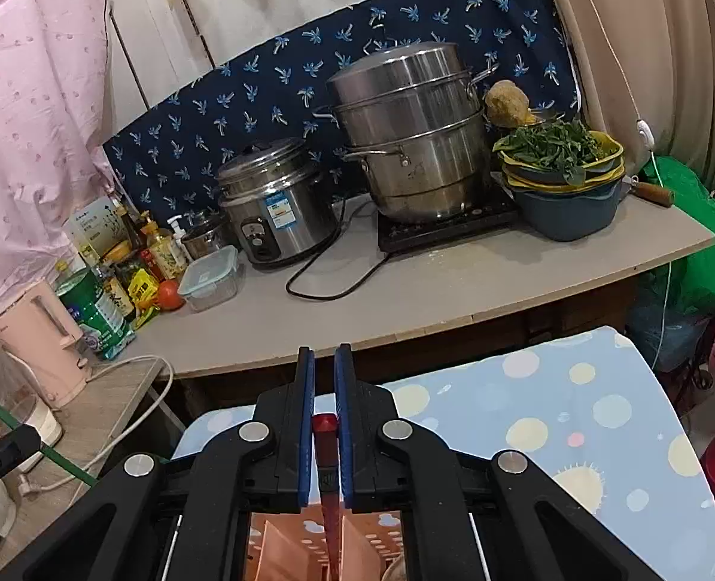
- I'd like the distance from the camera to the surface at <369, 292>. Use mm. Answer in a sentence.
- The estimated depth of the surface at <369, 292> from the camera is 647 mm.
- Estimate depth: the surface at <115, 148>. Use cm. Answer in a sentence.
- The surface at <115, 148> lies at roughly 97.6 cm from the camera.
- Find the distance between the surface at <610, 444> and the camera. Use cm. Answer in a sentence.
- The surface at <610, 444> has a depth from the camera of 29.6 cm.
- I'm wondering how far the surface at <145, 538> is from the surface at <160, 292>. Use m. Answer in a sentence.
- The actual distance between the surface at <160, 292> and the surface at <145, 538> is close to 0.913 m.
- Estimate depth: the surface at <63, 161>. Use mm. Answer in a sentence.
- Along the camera's viewing axis, the surface at <63, 161> is 792 mm out.
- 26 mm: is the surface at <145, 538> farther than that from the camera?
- Yes
